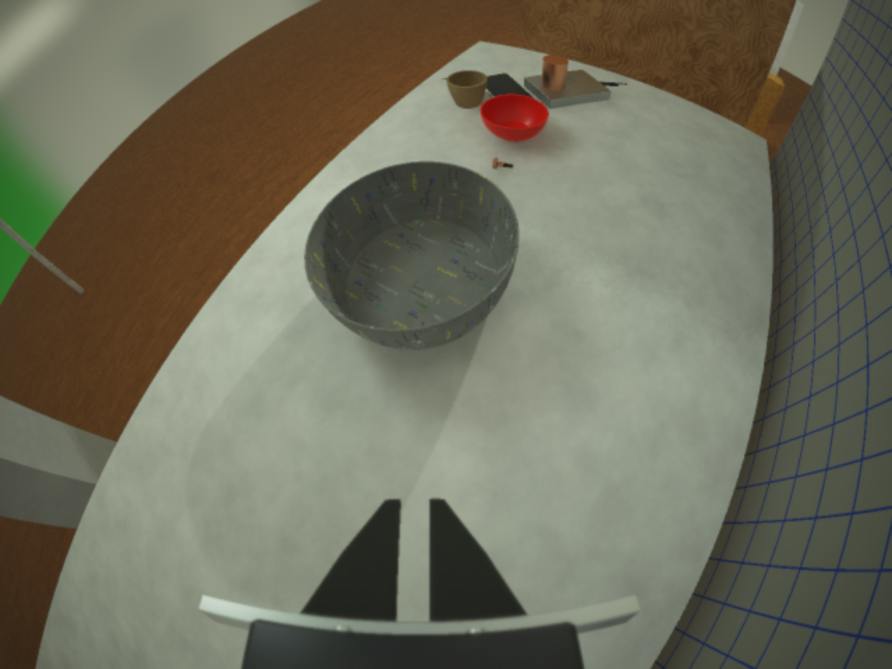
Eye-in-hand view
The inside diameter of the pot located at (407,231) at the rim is 9 inches.
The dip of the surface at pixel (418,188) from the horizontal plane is 79°.
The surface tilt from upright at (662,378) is 90°.
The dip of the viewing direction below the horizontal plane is 64°.
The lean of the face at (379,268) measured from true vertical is 90°.
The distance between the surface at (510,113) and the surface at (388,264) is 15 inches.
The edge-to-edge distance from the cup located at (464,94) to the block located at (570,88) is 4 inches.
